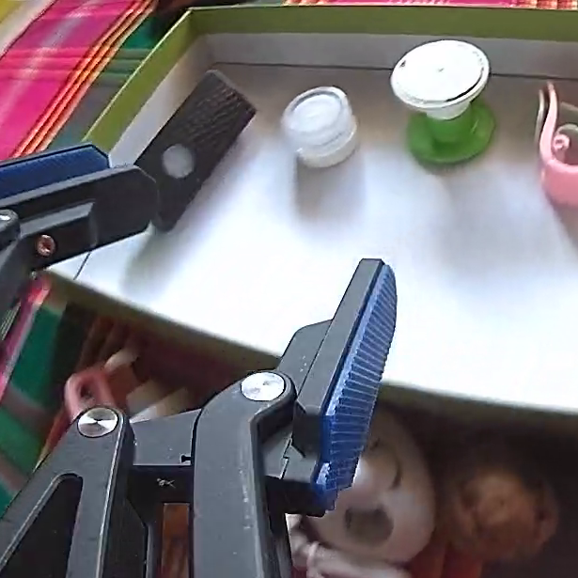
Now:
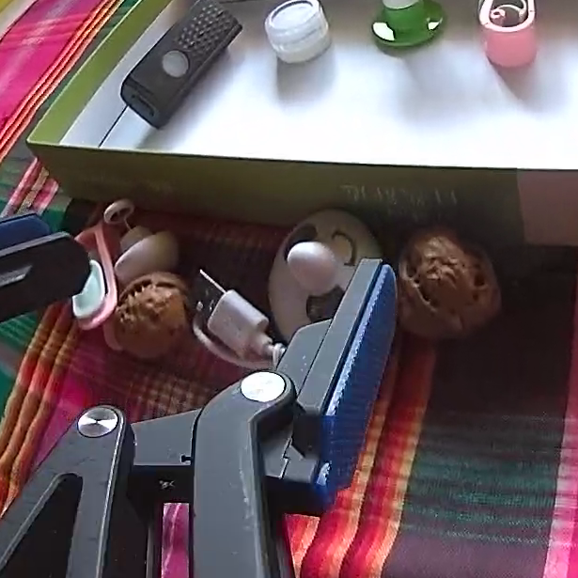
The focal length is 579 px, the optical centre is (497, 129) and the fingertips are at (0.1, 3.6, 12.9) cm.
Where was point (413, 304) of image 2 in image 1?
[466, 538]
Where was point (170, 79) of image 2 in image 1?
[174, 180]
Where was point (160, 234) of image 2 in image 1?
[174, 394]
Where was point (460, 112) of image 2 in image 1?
[512, 262]
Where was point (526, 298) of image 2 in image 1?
out of view
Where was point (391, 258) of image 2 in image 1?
[436, 464]
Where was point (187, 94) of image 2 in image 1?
[194, 193]
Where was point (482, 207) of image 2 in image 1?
[543, 430]
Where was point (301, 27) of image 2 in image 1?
[325, 130]
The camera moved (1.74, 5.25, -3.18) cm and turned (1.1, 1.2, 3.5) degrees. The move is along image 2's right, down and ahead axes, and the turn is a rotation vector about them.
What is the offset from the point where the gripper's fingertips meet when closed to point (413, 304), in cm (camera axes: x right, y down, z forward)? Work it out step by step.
Same point in image 1: (466, 538)
Lens distortion: too large to triangulate
Depth by eye ≈ 13.8 cm
Right of the camera ≈ -2.1 cm
Down from the camera ≈ 4.3 cm
From the fingertips = (right, down, depth) − fingertips = (-2.1, 4.3, 13.8) − (0.1, 3.6, 12.9) = (-2.2, 0.7, 0.9) cm
Between the fingers? maybe
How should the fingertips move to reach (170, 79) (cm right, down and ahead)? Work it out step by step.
Same point in image 1: (174, 180)
Lens distortion: too large to triangulate
Depth by eye ≈ 22.2 cm
Right of the camera ≈ -14.2 cm
Down from the camera ≈ -2.2 cm
From the fingertips = (right, down, depth) − fingertips = (-14.2, -2.2, 22.2) − (0.1, 3.6, 12.9) = (-14.3, -5.8, 9.3) cm
Between the fingers? no
